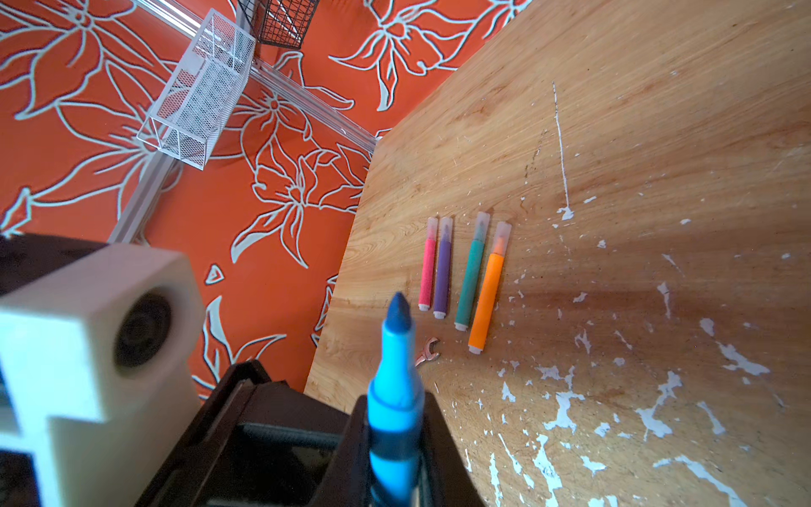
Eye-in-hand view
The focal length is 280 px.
Operator: If the gripper pushed the small wrench at (427, 351) sideways away from itself, which way would the small wrench at (427, 351) slide, left or right, from the camera's view?
Robot: right
Operator: Suppose someone insists the small wrench at (427, 351) is not farther from the camera than the blue pen at (397, 351). Are they wrong or right?
Robot: wrong
Operator: If this photo were converted to a disparity image with closer points shown lighter, which would be darker, the blue pen at (397, 351) or the small wrench at (427, 351)?
Robot: the small wrench
